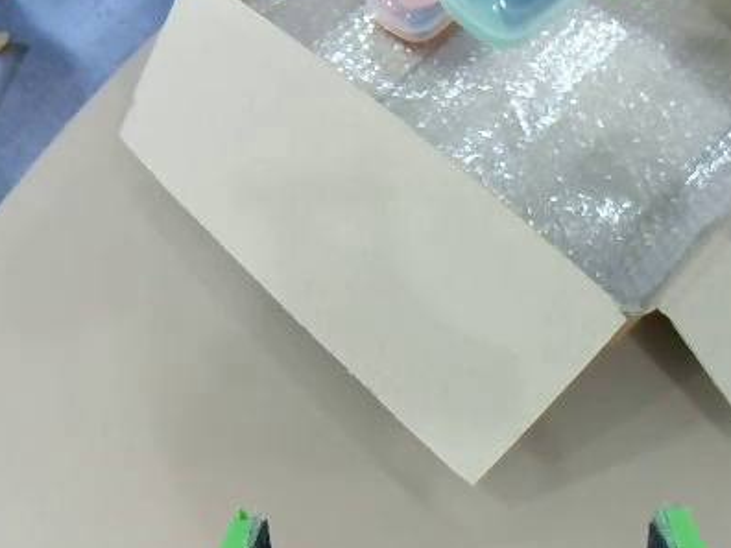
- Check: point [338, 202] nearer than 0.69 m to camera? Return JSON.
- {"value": true}
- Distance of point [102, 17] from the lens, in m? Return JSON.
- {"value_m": 1.739}
